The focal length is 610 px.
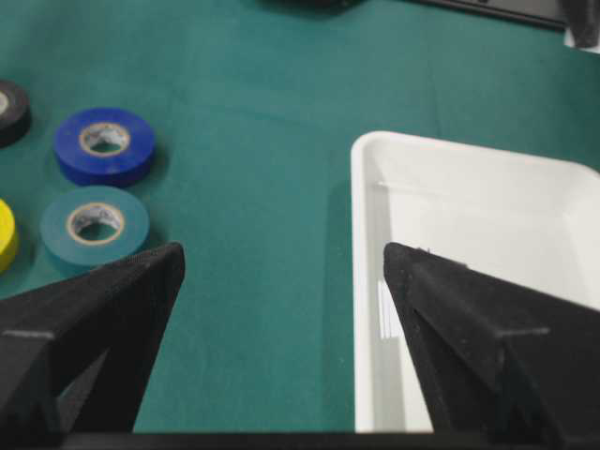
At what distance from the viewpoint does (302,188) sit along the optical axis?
485 mm

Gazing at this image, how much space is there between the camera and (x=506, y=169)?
1.620 feet

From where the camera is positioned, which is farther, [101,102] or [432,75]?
[432,75]

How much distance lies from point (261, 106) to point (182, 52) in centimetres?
9.9

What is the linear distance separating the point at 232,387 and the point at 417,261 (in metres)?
0.26

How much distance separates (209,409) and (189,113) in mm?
264

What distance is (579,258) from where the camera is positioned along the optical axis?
490 millimetres

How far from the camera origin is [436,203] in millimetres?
502

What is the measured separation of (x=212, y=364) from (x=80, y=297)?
28.1 cm

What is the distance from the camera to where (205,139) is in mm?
503

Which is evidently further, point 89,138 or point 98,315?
point 89,138

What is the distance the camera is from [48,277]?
396 millimetres

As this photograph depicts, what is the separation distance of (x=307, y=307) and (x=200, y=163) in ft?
0.50

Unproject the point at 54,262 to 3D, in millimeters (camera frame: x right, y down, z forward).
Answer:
(-157, 19, 395)

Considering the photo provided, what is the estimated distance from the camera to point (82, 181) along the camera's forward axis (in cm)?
44.4

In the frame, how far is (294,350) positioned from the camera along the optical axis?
1.290ft

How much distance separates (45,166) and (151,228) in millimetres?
98

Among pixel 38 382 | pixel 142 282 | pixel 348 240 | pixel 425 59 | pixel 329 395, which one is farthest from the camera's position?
pixel 425 59

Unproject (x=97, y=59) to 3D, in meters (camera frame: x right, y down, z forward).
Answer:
(-0.178, -0.156, 0.543)

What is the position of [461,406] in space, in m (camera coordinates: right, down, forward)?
(0.032, 0.033, 0.118)

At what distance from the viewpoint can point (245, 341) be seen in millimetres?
391

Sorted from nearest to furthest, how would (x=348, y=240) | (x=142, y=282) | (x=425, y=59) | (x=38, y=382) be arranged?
(x=38, y=382), (x=142, y=282), (x=348, y=240), (x=425, y=59)
